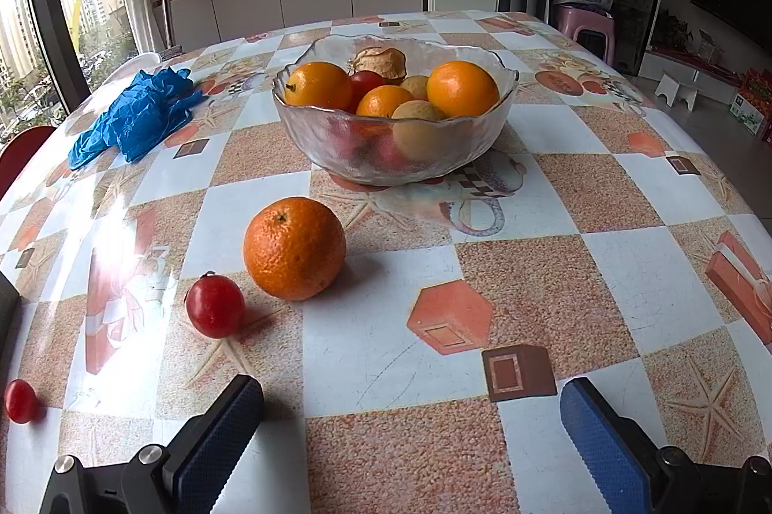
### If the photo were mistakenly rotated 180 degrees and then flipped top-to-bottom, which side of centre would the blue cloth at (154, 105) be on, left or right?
right

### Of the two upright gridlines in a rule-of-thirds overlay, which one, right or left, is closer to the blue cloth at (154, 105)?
left

